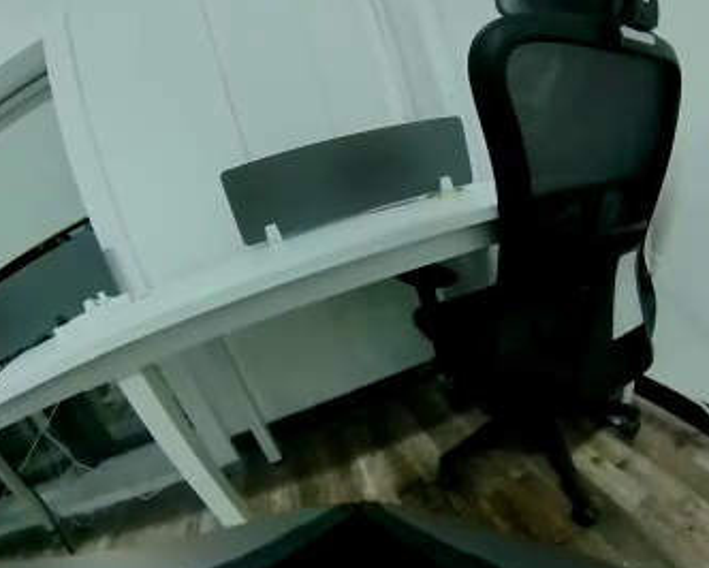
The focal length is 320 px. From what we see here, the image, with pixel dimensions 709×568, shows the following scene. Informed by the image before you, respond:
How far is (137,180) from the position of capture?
38.14 inches

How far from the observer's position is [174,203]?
1.011 m

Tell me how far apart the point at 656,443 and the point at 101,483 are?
2300mm

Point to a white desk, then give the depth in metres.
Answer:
(218, 312), 0.466 metres

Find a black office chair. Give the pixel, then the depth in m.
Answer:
(573, 193), 0.502 m

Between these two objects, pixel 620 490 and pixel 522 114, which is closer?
pixel 522 114

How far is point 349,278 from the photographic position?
0.507 metres

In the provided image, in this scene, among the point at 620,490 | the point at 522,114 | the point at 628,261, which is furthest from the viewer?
the point at 620,490

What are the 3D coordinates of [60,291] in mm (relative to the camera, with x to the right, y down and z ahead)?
(-968, -20, 871)

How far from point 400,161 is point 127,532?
1.742m

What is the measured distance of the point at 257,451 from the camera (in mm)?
1224

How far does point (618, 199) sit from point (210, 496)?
1.024 meters

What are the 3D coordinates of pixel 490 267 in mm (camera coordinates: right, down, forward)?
(530, -75, 1231)

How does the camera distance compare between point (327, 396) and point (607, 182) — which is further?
point (327, 396)

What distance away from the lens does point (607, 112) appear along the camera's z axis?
444mm

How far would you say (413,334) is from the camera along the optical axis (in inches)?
52.69

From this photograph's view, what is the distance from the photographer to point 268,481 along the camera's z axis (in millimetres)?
1039

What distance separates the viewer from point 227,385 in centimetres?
116.4

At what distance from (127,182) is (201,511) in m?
1.204
